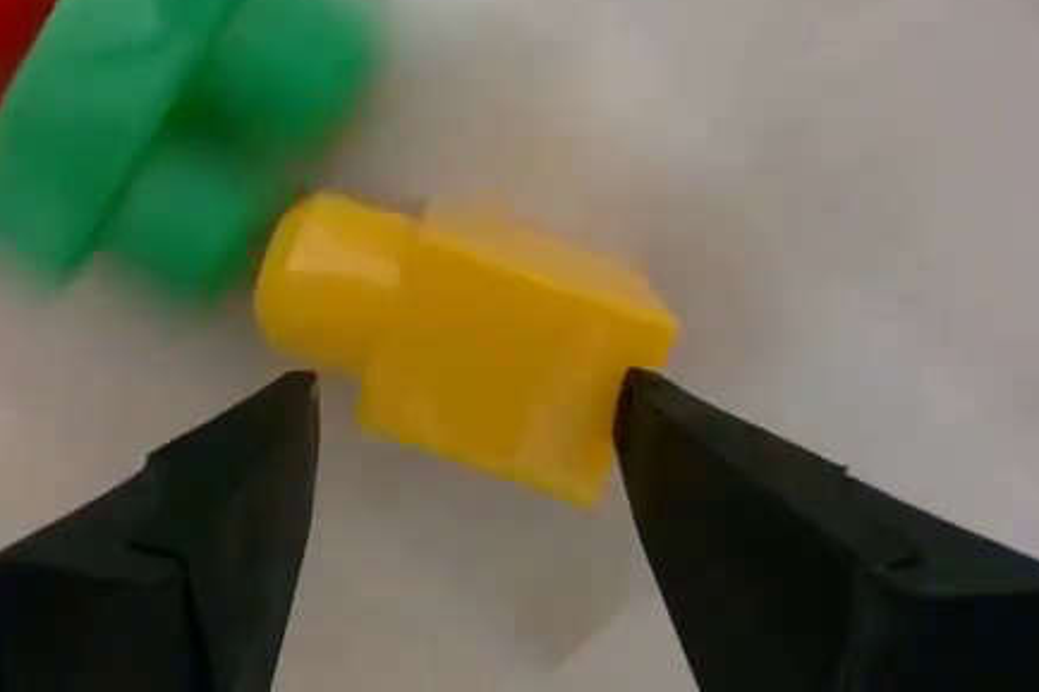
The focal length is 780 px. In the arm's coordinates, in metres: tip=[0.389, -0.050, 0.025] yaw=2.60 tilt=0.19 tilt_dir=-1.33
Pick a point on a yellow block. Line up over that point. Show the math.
Yellow block: at (470, 348)
Going straight down, the gripper lands at: (480, 398)
Gap right in the image: about -0.002 m
Gap up in the image: about 0.007 m
Image right, in the arm's axes = (cos(yaw), sin(yaw)) = (cos(2.60), sin(2.60)) = (-0.857, 0.516)
Image up, in the arm's axes = (-sin(yaw), cos(yaw)) = (-0.516, -0.857)
Move = gap right * image right + gap up * image up = -0.002 * (-0.857, 0.516) + 0.007 * (-0.516, -0.857) = (-0.002, -0.007) m
Goal = tip + move = (0.389, -0.050) + (-0.002, -0.007) = (0.387, -0.057) m
Length of the move = sqrt((-0.002)^2 + (-0.007)^2) = 0.007 m
Lined up before the move (within 0.02 m)? 0.007 < 0.02, so yes
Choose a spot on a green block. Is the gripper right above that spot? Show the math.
Green block: at (173, 116)
Going straight down, the gripper lands at: (480, 398)
Gap right in the image: about -0.044 m
Gap up in the image: about 0.039 m
Image right, in the arm's axes = (cos(yaw), sin(yaw)) = (cos(2.60), sin(2.60)) = (-0.857, 0.516)
Image up, in the arm's axes = (-sin(yaw), cos(yaw)) = (-0.516, -0.857)
Move = gap right * image right + gap up * image up = -0.044 * (-0.857, 0.516) + 0.039 * (-0.516, -0.857) = (0.018, -0.056) m
Goal = tip + move = (0.389, -0.050) + (0.018, -0.056) = (0.407, -0.106) m
Length of the move = sqrt(0.018^2 + (-0.056)^2) = 0.059 m
Lined up (within 0.02 m)? 0.059 >= 0.02, so no
